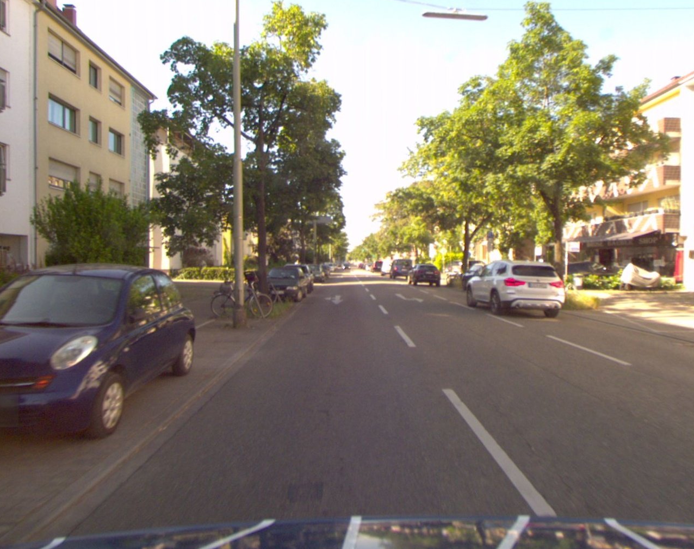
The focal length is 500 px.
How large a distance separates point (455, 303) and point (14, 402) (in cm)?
1821

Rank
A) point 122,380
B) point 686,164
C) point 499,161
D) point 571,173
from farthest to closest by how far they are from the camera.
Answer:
1. point 686,164
2. point 499,161
3. point 571,173
4. point 122,380

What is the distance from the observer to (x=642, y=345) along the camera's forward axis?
425 inches

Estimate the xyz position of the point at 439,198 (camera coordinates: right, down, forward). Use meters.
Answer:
(5.37, -4.40, 28.81)

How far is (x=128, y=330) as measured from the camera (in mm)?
4939

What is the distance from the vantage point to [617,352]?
9700 millimetres

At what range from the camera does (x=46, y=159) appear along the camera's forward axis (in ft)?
69.1

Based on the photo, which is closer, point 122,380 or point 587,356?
point 122,380

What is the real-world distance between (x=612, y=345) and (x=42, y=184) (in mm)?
21715

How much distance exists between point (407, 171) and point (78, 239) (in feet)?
82.4

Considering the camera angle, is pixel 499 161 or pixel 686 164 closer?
pixel 499 161

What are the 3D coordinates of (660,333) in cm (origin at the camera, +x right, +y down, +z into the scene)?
(805, 151, 1260)

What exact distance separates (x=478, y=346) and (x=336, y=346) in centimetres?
278

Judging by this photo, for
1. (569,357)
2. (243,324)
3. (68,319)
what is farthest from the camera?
(243,324)

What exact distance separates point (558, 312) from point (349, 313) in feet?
20.6

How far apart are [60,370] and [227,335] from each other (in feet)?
23.9

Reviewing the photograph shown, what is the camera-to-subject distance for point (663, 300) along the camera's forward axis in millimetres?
22407

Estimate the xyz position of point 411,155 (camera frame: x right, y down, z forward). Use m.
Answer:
(4.22, -7.66, 31.93)

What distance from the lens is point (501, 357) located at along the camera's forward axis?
8.57 meters

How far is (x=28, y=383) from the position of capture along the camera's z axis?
3.99 meters

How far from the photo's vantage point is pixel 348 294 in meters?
25.3

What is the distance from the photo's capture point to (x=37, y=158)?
20352mm

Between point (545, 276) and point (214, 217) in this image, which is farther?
point (214, 217)
